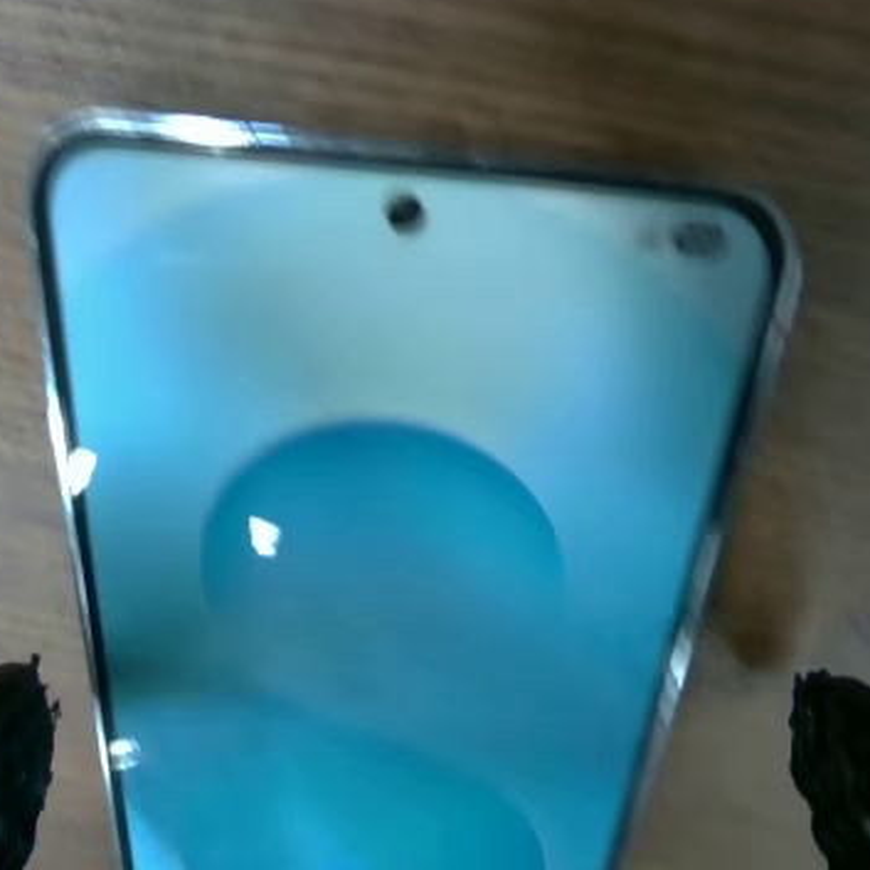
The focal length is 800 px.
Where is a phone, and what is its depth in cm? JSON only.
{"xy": [412, 356], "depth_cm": 8.5}
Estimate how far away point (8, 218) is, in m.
0.083
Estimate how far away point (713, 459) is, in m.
0.090
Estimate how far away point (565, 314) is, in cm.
8.3
